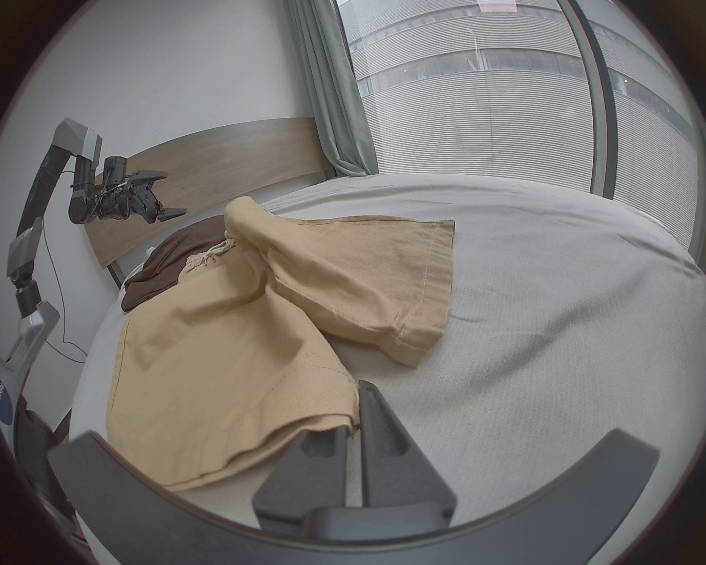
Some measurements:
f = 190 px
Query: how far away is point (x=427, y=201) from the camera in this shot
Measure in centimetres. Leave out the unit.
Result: 36.3
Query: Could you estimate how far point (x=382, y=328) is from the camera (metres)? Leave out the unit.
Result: 0.090
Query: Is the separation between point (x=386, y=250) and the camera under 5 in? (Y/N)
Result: N
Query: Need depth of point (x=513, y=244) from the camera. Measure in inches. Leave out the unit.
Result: 6.8
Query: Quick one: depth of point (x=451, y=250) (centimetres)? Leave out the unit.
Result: 18.3
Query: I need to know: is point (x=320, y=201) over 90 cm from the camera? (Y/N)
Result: N
